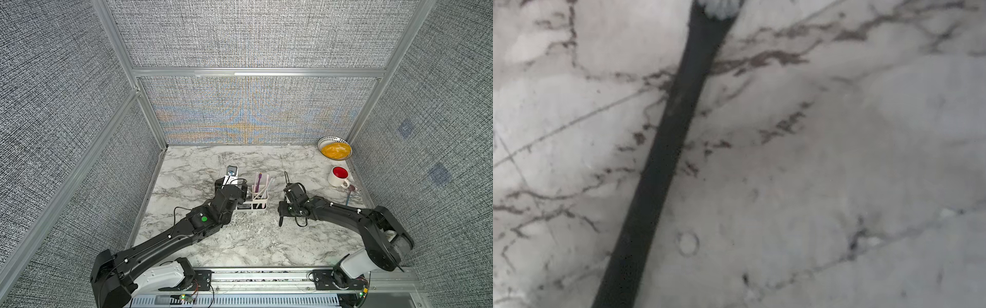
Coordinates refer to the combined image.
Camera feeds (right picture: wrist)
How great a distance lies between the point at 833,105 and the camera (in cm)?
10.1

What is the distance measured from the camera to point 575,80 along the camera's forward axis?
0.094 meters

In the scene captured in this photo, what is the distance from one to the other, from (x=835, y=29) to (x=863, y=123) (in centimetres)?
2.0

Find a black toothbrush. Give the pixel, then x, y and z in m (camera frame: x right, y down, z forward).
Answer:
[659,145], at (-0.018, -0.002, 0.093)

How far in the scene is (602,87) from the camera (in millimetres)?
95

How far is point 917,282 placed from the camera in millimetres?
104

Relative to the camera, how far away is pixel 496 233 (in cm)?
9.2

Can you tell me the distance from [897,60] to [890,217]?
3.1 centimetres

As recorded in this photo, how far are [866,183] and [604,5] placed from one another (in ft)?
0.224

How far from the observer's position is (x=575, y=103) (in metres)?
0.094

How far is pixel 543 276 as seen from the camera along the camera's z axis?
0.094m

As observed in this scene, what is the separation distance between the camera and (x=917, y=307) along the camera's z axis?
0.343 ft

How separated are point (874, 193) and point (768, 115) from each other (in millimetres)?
27

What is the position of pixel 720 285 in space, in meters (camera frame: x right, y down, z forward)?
(-0.005, 0.028, 0.099)

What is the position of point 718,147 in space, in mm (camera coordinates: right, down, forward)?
(-6, -1, 98)
